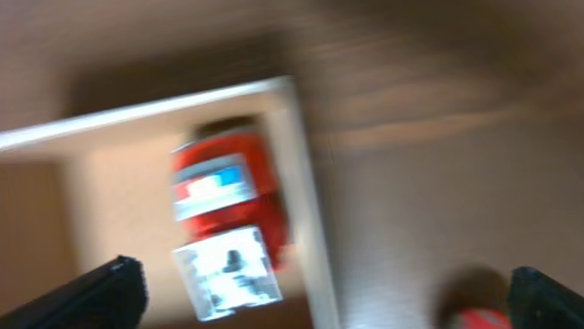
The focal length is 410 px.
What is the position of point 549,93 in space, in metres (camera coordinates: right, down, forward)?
(0.191, -0.053, 0.284)

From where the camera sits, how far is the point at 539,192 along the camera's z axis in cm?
28.5

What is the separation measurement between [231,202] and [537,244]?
222 mm

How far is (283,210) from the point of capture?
0.304 m

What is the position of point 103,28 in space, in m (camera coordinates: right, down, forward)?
(-0.145, -0.106, 0.319)

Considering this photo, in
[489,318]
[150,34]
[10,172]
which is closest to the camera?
[489,318]

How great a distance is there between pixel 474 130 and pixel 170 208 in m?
0.234

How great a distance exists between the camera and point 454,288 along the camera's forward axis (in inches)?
11.51

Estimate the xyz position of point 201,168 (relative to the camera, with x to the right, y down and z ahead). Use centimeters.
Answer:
(-5.2, 0.2, 24.5)

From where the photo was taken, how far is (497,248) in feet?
0.948

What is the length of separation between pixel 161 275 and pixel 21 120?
0.162 m

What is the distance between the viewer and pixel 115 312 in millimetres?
90

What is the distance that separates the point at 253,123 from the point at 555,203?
0.759ft

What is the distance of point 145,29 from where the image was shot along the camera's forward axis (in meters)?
0.316

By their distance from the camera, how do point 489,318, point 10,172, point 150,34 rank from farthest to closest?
point 150,34
point 10,172
point 489,318

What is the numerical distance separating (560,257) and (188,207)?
10.38 inches

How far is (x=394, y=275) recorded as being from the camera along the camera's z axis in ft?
0.974

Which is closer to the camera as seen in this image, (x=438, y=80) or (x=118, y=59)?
(x=438, y=80)

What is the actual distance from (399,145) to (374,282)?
0.335 ft

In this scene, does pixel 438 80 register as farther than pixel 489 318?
Yes

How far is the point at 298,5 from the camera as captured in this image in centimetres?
30.3

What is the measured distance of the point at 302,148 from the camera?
0.304 meters

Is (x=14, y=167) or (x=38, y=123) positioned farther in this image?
(x=38, y=123)
